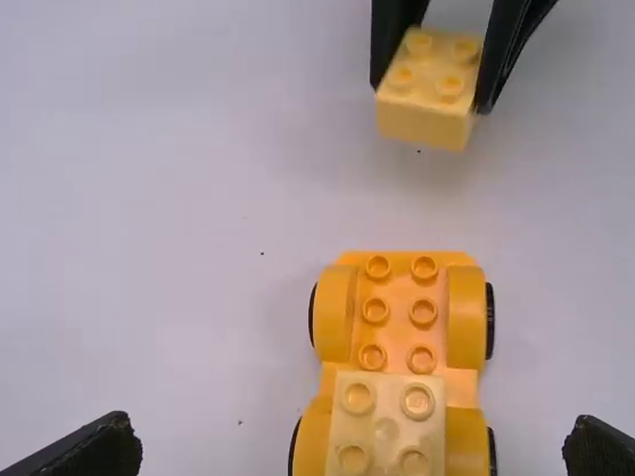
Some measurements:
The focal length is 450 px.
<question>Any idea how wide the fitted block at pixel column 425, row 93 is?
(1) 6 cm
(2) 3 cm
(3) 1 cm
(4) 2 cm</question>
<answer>2</answer>
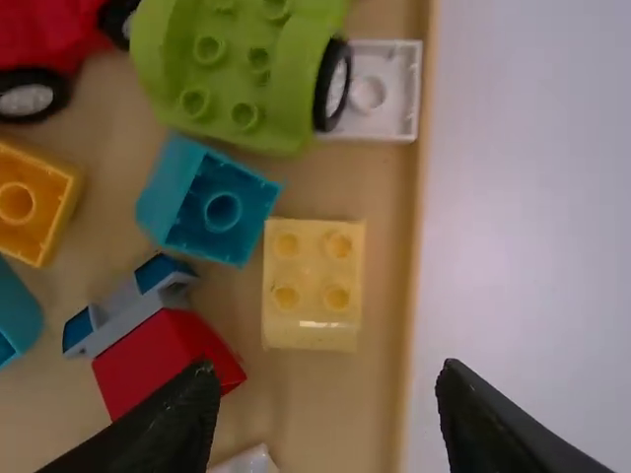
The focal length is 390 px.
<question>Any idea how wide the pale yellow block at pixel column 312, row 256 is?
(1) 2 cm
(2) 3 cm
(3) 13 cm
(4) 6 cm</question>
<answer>2</answer>
